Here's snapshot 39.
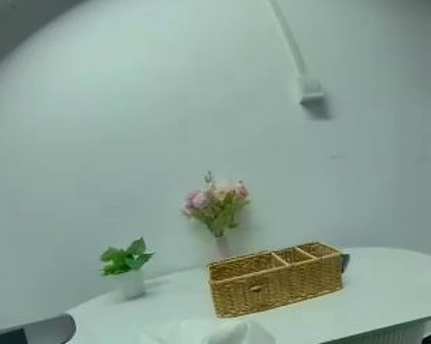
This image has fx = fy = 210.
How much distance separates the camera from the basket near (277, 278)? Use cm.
approximately 41.2cm
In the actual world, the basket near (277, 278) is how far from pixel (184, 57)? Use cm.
approximately 93.0cm
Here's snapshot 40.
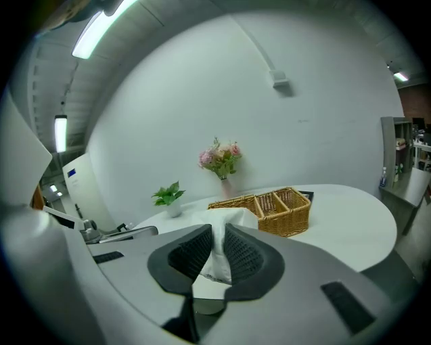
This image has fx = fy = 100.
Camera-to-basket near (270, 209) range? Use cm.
approximately 34.4cm
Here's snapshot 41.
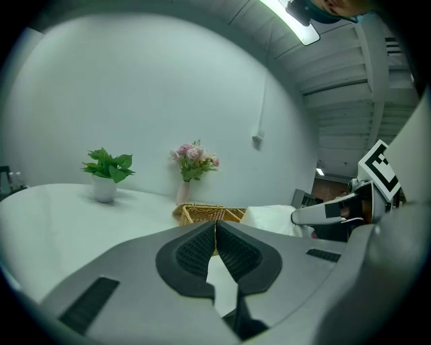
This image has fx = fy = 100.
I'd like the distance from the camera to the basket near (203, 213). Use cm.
approximately 35.5cm
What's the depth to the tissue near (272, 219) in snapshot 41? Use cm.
approximately 14.1cm
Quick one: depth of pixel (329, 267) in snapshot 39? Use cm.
approximately 43.1cm
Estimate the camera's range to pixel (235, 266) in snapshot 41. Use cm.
approximately 7.1cm
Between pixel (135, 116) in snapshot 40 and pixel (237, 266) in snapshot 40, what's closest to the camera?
pixel (237, 266) in snapshot 40
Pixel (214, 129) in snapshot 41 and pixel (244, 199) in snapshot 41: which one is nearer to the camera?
pixel (214, 129) in snapshot 41
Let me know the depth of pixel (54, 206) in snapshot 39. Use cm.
approximately 85.8cm
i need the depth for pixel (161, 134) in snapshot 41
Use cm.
approximately 49.8cm
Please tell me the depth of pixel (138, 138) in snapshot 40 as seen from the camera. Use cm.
approximately 77.4cm
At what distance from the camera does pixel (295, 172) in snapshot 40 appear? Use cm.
approximately 51.5cm
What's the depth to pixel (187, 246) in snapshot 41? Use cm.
approximately 6.4cm
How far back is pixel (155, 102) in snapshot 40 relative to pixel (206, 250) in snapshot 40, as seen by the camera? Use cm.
approximately 57.1cm
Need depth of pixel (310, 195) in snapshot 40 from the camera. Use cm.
approximately 33.8cm
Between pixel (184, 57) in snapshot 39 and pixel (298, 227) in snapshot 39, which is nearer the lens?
pixel (298, 227) in snapshot 39
